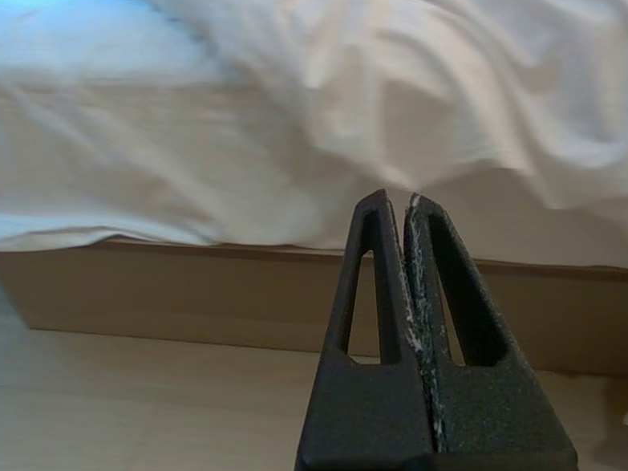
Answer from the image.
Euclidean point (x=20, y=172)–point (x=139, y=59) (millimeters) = 253
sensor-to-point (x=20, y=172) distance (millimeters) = 745
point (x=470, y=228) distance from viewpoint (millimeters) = 618
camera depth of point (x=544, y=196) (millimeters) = 498
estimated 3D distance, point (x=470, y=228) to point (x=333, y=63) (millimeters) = 266
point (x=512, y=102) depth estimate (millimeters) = 478
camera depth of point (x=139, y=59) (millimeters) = 636
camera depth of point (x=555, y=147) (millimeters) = 466
